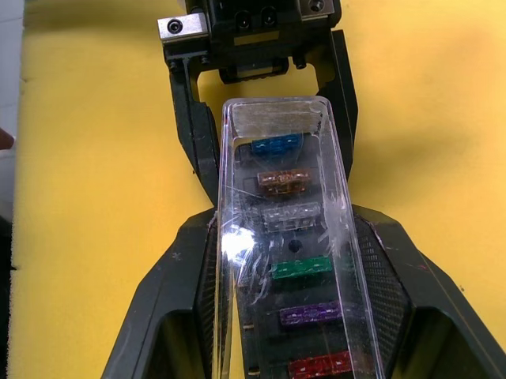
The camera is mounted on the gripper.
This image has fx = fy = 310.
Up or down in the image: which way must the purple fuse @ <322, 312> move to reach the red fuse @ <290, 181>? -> up
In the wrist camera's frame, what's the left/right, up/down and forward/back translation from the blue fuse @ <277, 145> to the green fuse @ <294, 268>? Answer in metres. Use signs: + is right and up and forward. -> [0.003, -0.038, -0.022]
